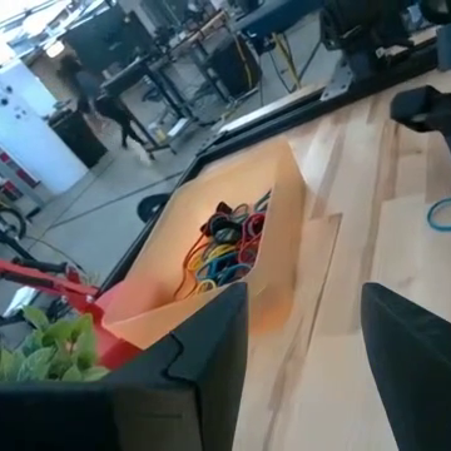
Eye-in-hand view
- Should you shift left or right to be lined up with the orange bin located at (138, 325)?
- Left
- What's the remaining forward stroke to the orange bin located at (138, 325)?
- 22.4 cm
